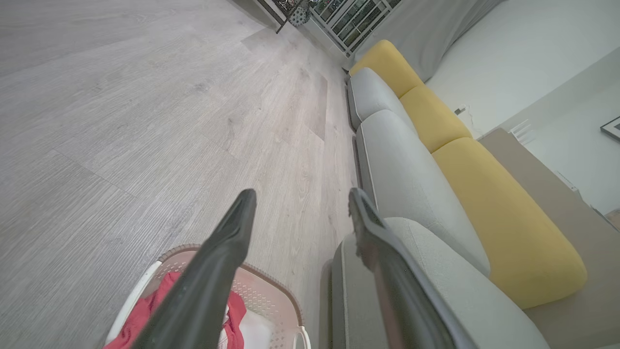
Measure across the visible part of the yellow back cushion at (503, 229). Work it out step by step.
True span ≈ 111.7 cm
Edges: (436, 150), (561, 297)
Span in pixels = √((561 − 436)² + (297 − 150)²) = 193 px
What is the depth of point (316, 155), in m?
1.225
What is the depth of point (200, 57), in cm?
101.2
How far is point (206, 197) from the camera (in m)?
0.637
